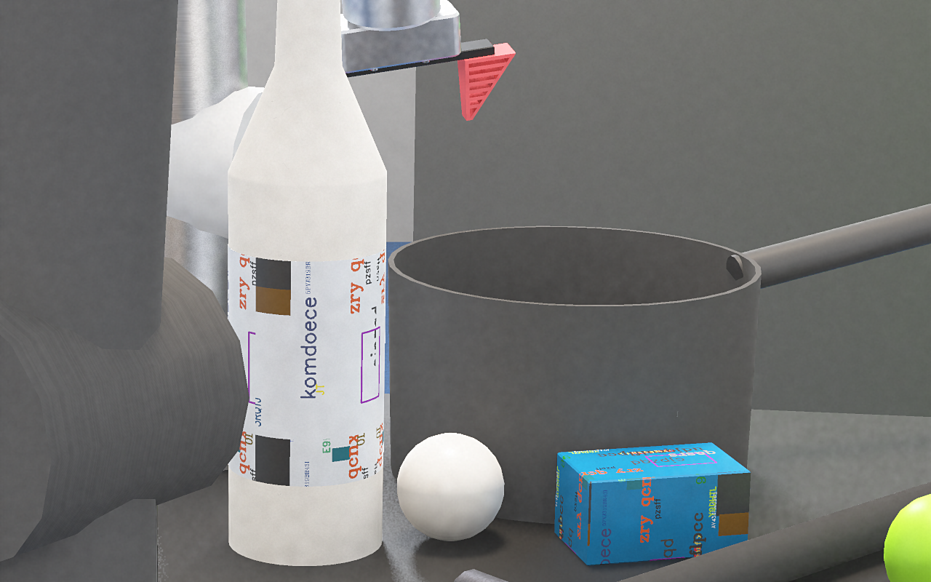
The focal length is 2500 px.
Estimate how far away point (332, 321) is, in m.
1.181
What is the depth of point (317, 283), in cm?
117.4
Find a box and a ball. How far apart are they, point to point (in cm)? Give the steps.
Box: pixel (650, 503), depth ≈ 121.5 cm
Ball: pixel (450, 487), depth ≈ 121.7 cm
Difference across the image ≈ 9.7 cm
Depth difference = 121.7 − 121.5 = 0.2 cm
Straight-line distance = √(difference across the image² + depth difference²) = √(9.7² + 0.2²) = 9.7 cm
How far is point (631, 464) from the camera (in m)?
1.232
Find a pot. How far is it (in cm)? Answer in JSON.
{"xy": [590, 353], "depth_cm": 125.3}
